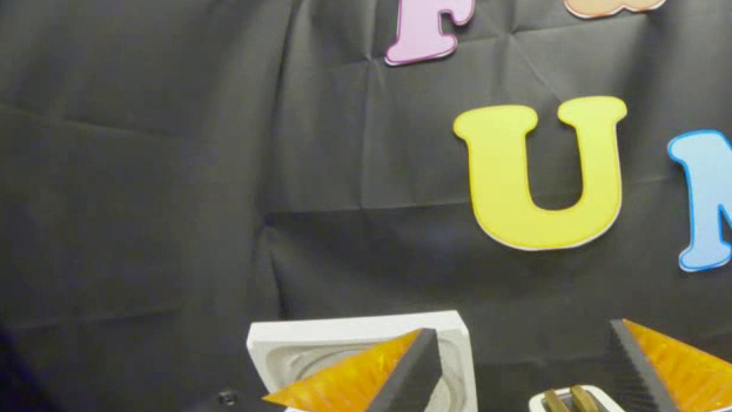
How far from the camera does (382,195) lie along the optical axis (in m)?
0.851

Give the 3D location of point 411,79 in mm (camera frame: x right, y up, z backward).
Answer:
(94, 334, -833)

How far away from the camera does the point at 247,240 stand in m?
0.924

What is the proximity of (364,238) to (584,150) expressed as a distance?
52.8 cm

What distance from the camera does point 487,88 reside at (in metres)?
0.744

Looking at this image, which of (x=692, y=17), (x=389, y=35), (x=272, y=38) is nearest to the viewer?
(x=692, y=17)

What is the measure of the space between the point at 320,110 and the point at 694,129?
884mm

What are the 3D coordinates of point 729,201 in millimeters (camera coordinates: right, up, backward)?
(671, -14, -463)

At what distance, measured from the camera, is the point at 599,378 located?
0.617 m

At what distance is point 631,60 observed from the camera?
1.894ft

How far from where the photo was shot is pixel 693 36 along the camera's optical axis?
48.7 centimetres

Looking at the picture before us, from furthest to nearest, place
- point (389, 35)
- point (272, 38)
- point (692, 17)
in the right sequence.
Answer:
point (272, 38) → point (389, 35) → point (692, 17)

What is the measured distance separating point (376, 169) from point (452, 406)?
0.591m

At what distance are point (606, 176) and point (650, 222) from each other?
14.0 cm

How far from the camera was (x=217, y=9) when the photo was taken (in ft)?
2.760

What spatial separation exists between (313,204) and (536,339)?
0.621 meters

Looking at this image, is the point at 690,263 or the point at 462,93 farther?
the point at 462,93

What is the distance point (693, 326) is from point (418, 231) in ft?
2.096

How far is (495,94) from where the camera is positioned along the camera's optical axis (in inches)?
28.87

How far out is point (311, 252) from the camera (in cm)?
93.6

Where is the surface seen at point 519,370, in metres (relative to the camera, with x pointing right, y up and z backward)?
(0.293, -0.419, -0.702)

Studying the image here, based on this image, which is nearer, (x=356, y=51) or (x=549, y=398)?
(x=549, y=398)

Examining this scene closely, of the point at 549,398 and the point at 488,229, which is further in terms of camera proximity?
the point at 488,229
